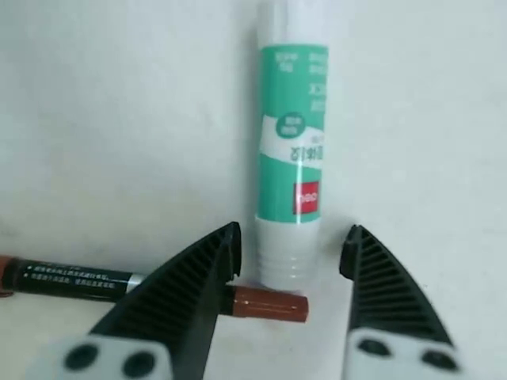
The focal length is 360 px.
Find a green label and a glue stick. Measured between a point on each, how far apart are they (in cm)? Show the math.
Green label: at (295, 69), depth ≈ 11.8 cm
Glue stick: at (293, 47), depth ≈ 11.6 cm
Difference across the image ≈ 0.7 cm
Depth difference = 11.8 − 11.6 = 0.2 cm
Straight-line distance = √(difference across the image² + depth difference²) = √(0.7² + 0.2²) = 0.7 cm
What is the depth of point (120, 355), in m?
0.072
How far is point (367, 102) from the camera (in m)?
0.142
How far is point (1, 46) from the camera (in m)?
0.132
